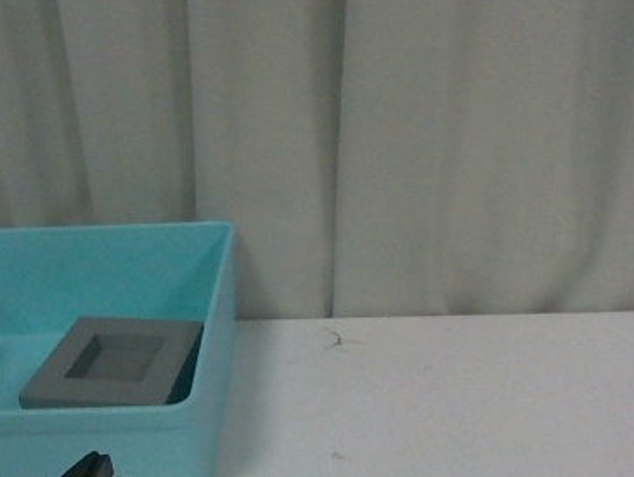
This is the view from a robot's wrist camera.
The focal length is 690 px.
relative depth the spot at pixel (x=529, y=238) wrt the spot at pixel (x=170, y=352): 0.15 m
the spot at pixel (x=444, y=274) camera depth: 0.60 m
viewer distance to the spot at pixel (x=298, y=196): 0.56 m
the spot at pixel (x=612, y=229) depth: 0.58 m
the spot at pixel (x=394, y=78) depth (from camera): 0.50 m
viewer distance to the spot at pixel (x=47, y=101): 0.53 m
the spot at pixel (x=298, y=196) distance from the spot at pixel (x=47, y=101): 0.20 m
